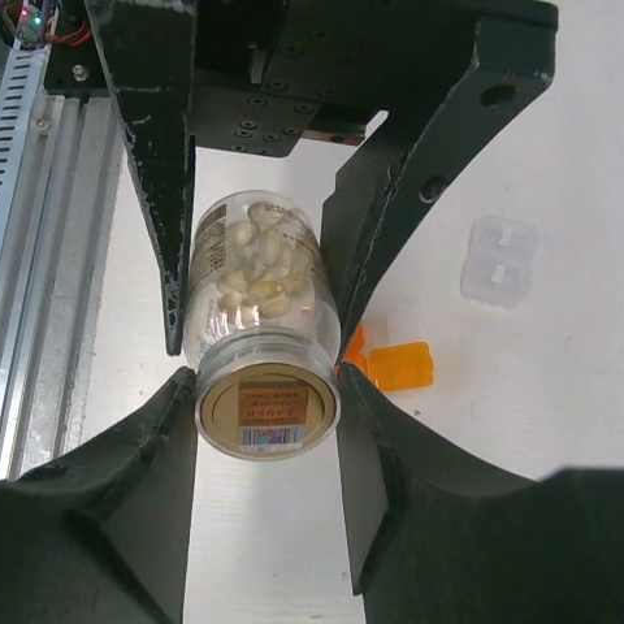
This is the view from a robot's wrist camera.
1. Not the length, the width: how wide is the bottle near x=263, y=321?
4.8 centimeters
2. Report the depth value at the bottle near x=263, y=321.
14.6 centimeters
